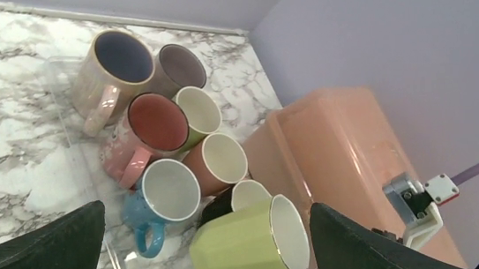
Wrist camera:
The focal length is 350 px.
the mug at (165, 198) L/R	left
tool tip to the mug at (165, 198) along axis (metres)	0.17
